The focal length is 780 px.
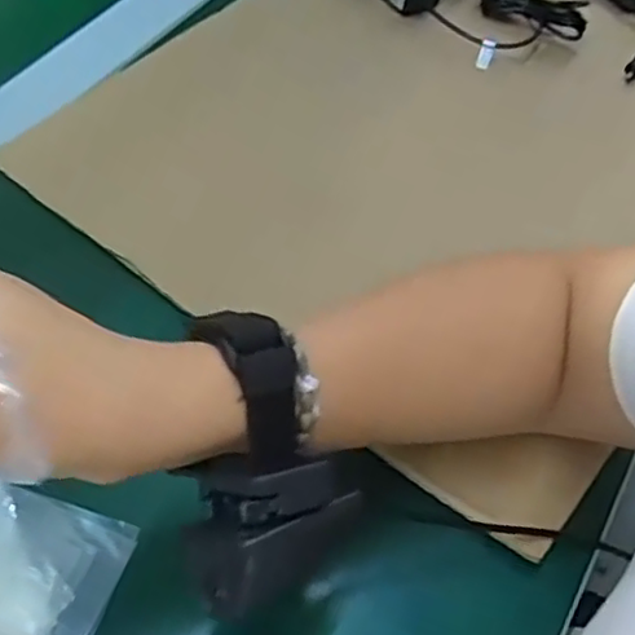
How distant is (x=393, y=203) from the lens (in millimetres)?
637

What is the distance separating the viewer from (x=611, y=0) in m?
0.609

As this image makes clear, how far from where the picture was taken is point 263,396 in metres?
0.260

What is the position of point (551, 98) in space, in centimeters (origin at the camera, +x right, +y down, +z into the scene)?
(16.9, -15.8, 57.7)

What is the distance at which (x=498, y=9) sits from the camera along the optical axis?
1.970 feet

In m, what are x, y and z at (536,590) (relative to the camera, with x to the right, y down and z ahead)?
(0.096, 0.121, 0.350)

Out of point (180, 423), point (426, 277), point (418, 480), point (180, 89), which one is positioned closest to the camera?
point (180, 423)

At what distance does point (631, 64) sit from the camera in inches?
22.54

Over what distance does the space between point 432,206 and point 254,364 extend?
398 millimetres

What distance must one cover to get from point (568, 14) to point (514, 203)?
0.139 metres

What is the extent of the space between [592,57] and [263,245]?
12.02 inches

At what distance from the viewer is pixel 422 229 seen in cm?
64.9

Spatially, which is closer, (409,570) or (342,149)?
(409,570)

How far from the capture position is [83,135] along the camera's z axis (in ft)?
2.161

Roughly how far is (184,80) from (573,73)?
288 millimetres

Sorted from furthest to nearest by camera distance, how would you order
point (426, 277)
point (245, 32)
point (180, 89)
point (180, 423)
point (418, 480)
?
point (180, 89)
point (245, 32)
point (418, 480)
point (426, 277)
point (180, 423)

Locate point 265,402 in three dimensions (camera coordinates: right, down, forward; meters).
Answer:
(-0.018, 0.028, 0.261)

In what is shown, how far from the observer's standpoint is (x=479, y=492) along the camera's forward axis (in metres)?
0.370

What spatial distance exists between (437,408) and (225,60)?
13.76 inches

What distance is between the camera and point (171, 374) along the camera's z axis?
251mm

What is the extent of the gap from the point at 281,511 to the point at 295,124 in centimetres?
40.6

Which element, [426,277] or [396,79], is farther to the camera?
[396,79]

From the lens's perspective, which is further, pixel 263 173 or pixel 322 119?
pixel 263 173
